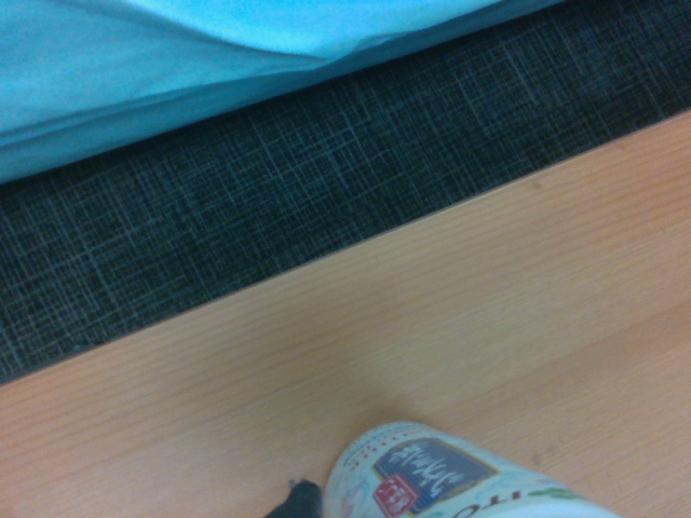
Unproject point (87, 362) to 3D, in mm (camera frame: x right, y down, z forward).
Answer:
(-95, 40, 242)

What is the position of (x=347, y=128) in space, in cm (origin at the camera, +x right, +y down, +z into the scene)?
(0.0, -15.0, 79.0)

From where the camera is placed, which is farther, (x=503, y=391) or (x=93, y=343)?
(x=93, y=343)

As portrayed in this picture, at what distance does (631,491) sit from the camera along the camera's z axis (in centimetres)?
25.7

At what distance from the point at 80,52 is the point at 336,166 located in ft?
1.380

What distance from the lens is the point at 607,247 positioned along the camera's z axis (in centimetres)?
27.2

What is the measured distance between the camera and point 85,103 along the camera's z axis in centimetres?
43.6

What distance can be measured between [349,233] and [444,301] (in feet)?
1.730

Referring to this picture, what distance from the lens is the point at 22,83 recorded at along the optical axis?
1.315 ft

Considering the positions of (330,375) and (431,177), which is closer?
(330,375)

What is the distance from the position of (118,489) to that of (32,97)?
0.278m

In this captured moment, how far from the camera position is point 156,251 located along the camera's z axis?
0.763 meters

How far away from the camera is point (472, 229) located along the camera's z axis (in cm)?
26.6

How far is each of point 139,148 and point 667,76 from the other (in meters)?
0.658

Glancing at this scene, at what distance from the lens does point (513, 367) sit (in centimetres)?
26.1

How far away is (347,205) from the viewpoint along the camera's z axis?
2.586 ft

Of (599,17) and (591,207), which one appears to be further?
(599,17)
